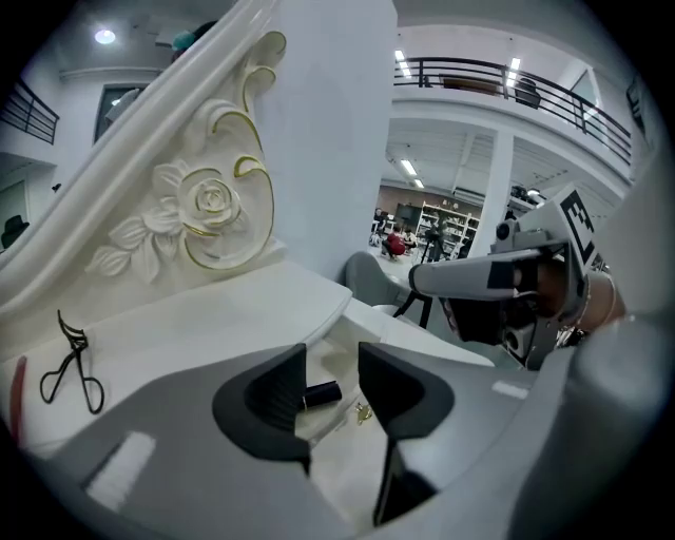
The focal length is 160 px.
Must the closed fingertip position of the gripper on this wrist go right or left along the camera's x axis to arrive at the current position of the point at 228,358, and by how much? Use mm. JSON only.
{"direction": "left", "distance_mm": 87}

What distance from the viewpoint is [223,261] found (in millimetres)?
171

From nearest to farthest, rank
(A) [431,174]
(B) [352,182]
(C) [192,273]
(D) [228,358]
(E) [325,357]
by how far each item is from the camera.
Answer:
(D) [228,358] < (C) [192,273] < (E) [325,357] < (B) [352,182] < (A) [431,174]

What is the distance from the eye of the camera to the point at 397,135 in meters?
2.57

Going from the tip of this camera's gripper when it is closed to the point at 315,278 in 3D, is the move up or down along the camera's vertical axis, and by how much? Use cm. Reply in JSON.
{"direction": "up", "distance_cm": 3.6}

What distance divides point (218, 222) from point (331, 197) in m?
0.28

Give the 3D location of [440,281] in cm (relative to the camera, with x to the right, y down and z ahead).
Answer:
(7.9, 1.0, 10.4)

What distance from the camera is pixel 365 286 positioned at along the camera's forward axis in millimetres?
610

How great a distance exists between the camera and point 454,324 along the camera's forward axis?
131 millimetres

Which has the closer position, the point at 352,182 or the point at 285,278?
the point at 285,278

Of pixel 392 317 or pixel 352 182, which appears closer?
pixel 392 317

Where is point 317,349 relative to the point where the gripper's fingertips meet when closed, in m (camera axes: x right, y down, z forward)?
(-0.028, 0.058, 0.089)

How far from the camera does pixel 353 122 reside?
1.042 feet

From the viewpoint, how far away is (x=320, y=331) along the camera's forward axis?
5.68 inches

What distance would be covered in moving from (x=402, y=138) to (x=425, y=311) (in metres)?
3.66

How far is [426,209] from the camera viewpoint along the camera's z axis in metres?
3.93

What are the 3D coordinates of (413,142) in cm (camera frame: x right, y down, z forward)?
(175.1, -269.7, 271.1)

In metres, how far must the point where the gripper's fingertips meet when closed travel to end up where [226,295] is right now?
0.14

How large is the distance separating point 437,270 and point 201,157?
23.3 cm

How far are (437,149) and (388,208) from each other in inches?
87.23

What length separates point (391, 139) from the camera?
2818 mm

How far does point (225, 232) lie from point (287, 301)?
0.347 feet

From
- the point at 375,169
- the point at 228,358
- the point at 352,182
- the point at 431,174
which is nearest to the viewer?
the point at 228,358

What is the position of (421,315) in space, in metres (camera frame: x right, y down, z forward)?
(0.438, 0.243, 0.714)

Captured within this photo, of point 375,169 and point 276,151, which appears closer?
point 276,151

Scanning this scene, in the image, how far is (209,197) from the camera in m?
0.12

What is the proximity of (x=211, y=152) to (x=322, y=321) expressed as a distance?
0.682 feet
